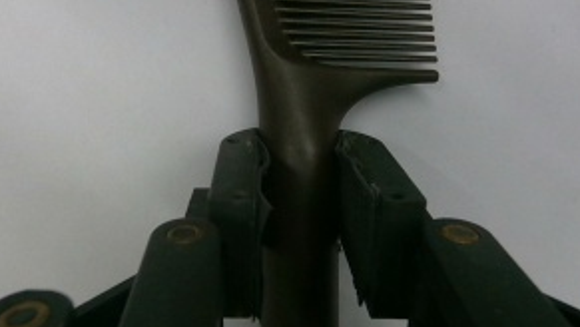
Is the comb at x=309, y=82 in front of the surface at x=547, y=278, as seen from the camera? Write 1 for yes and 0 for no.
1
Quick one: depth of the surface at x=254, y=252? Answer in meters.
about 0.071 m
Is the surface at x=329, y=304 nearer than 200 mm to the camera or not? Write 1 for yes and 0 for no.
1
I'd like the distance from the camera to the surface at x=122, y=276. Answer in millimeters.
about 106 mm
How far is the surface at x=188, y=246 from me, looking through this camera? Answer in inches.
about 2.5 in
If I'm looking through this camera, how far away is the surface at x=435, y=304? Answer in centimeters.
about 6.7 cm
